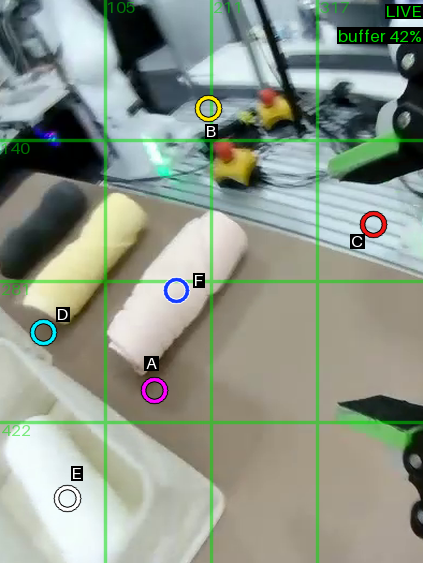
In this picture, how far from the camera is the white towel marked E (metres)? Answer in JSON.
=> {"answer_m": 0.319}
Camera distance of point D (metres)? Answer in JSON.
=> {"answer_m": 0.564}
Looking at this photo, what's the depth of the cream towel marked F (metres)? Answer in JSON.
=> {"answer_m": 0.444}
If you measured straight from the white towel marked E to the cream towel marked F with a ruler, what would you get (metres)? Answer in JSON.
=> {"answer_m": 0.255}
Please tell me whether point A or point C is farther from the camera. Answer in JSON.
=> {"answer": "point C"}
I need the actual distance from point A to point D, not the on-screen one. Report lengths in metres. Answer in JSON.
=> {"answer_m": 0.234}
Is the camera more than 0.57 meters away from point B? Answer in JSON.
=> {"answer": true}
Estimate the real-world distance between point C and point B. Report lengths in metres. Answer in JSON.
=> {"answer_m": 0.700}
